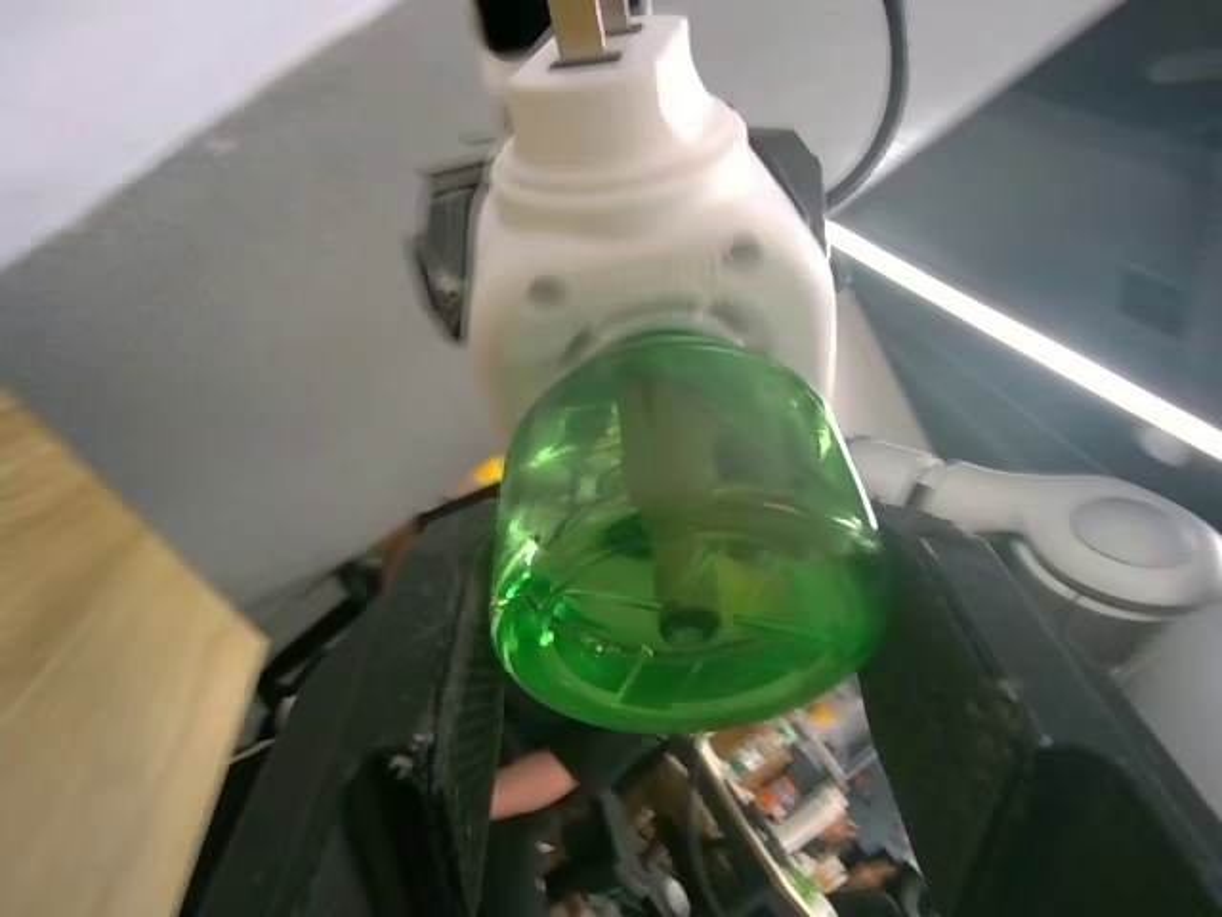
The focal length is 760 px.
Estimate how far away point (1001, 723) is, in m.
0.06
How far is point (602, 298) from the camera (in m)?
0.10
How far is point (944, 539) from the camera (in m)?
0.07
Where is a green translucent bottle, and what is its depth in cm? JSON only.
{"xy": [690, 572], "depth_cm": 7.5}
